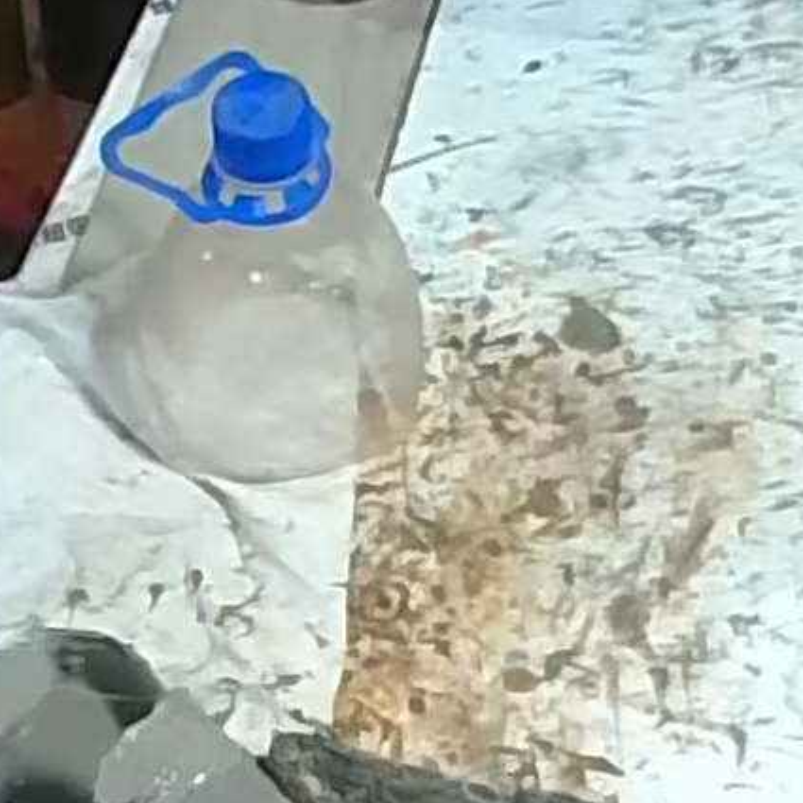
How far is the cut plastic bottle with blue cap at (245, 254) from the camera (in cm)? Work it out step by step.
Opposite edges: (250, 54), (250, 483)
Physical size ≈ 14.4 cm
Size in the image = 483 − 54 = 429 px
Focal length ≈ 1350 px
Distance = focal length × physical size / size in the image = 1350 × 14.4 / 429 = 45.3 cm
